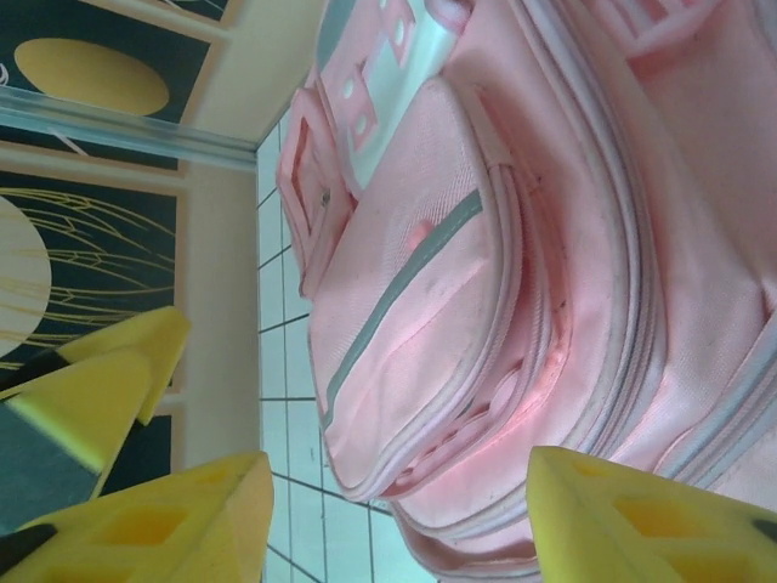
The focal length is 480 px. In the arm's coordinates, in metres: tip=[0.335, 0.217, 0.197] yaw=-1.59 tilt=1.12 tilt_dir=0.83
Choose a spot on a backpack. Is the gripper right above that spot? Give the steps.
Backpack: pixel (527, 187)
Where the gripper would land: (676, 434)
Offset right in the image ≈ -0.024 m
Offset up in the image ≈ 0.083 m
Image right, in the arm's axes = (cos(yaw), sin(yaw)) = (cos(-1.59), sin(-1.59)) = (-0.019, -1.000)
Image up, in the arm's axes = (-sin(yaw), cos(yaw)) = (1.000, -0.019)
Move = offset right × image right + offset up × image up = -0.024 × (-0.019, -1.000) + 0.083 × (1.000, -0.019) = (0.083, 0.022) m
Target = tip + move = (0.335, 0.217) + (0.083, 0.022) = (0.418, 0.239) m
Length of the move = √(0.083² + 0.022²) = 0.086 m
Lined up (within 0.02 m)? 0.086 ≥ 0.02, so no
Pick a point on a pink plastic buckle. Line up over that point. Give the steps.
Pink plastic buckle: pixel (397, 17)
Where the gripper would land: (676, 434)
Offset right in the image ≈ -0.098 m
Offset up in the image ≈ 0.203 m
Image right, in the arm's axes = (cos(yaw), sin(yaw)) = (cos(-1.59), sin(-1.59)) = (-0.019, -1.000)
Image up, in the arm's axes = (-sin(yaw), cos(yaw)) = (1.000, -0.019)
Move = offset right × image right + offset up × image up = -0.098 × (-0.019, -1.000) + 0.203 × (1.000, -0.019) = (0.205, 0.094) m
Target = tip + move = (0.335, 0.217) + (0.205, 0.094) = (0.540, 0.311) m
Length of the move = √(0.205² + 0.094²) = 0.226 m
Lined up before the move (within 0.02 m)? 0.226 ≥ 0.02, so no
